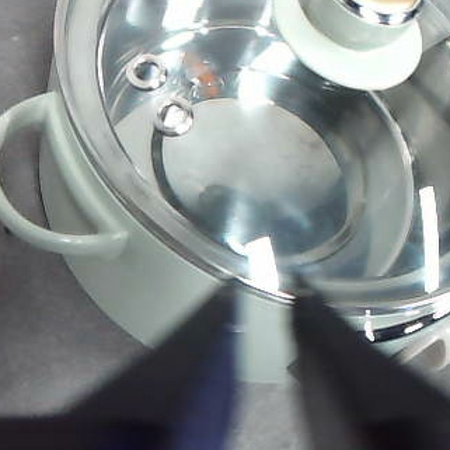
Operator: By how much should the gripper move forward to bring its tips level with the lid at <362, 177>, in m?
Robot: approximately 0.265 m
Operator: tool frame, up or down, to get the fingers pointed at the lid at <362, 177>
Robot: down
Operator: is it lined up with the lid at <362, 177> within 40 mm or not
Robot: no
